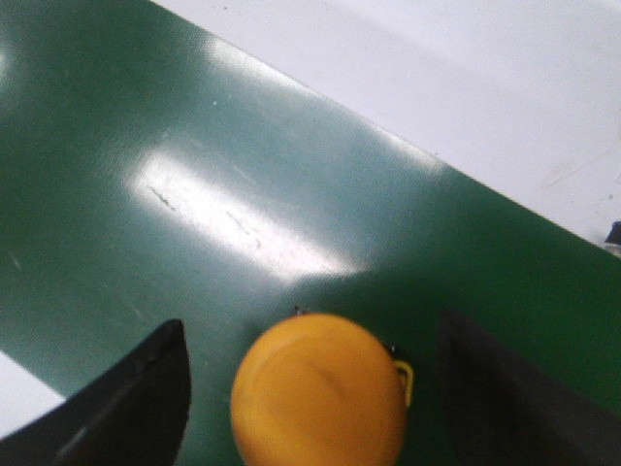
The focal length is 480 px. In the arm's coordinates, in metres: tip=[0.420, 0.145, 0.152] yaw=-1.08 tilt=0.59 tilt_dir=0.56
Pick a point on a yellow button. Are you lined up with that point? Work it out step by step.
Yellow button: at (317, 395)
Spot straight below the gripper: (319, 353)
Error right in the image ~ -0.001 m
Error up in the image ~ -0.008 m
Image right, in the arm's axes = (cos(yaw), sin(yaw)) = (cos(-1.08), sin(-1.08)) = (0.471, -0.882)
Image up, in the arm's axes = (-sin(yaw), cos(yaw)) = (0.882, 0.471)
Move = error right * image right + error up * image up = -0.001 * (0.471, -0.882) + (-0.008) * (0.882, 0.471) = (-0.008, -0.003) m
Goal = tip + move = (0.420, 0.145) + (-0.008, -0.003) = (0.412, 0.142) m
Length of the move = sqrt((-0.008)**2 + (-0.003)**2) = 0.009 m
Lined up (within 0.02 m)? 0.009 < 0.02, so yes
